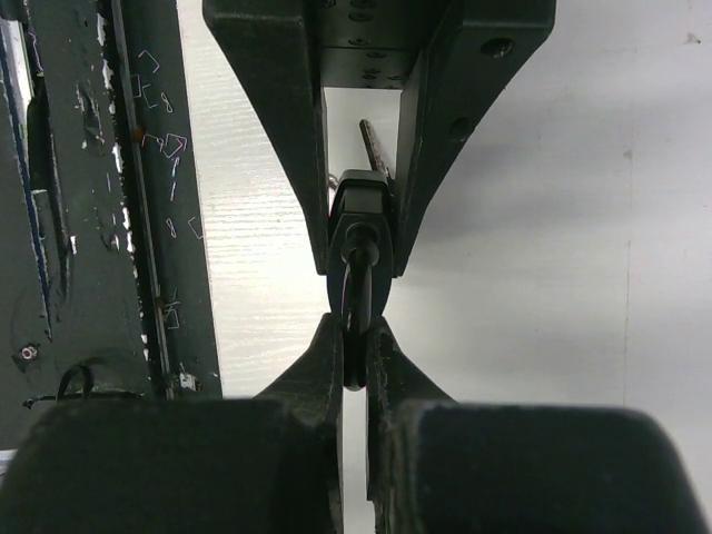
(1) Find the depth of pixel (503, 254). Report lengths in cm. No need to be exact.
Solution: 24 centimeters
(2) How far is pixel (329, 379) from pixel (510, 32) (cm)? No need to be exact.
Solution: 8 centimeters
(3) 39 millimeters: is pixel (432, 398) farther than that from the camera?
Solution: yes
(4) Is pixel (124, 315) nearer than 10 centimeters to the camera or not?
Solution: no
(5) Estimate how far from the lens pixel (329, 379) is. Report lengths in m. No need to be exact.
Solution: 0.09 meters
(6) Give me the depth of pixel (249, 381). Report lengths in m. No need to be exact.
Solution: 0.27 meters
